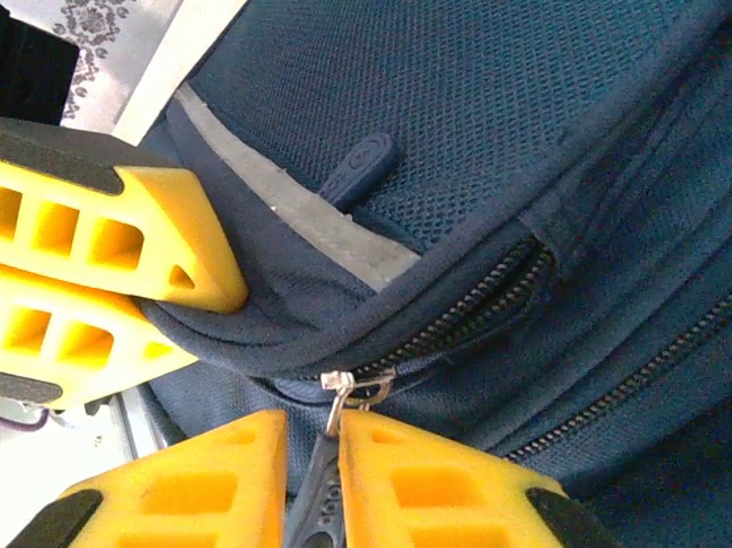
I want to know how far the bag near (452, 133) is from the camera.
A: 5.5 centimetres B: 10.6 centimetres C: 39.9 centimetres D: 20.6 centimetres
B: 10.6 centimetres
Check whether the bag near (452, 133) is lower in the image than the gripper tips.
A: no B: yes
A: no
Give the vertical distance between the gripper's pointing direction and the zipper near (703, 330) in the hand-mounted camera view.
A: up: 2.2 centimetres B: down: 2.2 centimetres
A: up: 2.2 centimetres
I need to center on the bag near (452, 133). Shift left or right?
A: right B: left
A: right
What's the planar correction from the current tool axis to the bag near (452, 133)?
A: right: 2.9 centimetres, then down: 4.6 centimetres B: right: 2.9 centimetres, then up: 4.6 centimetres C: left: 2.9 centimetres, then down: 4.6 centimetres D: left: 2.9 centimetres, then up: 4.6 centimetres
B: right: 2.9 centimetres, then up: 4.6 centimetres
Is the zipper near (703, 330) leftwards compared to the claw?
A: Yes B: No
B: No
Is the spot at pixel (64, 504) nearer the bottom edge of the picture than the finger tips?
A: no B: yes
B: yes
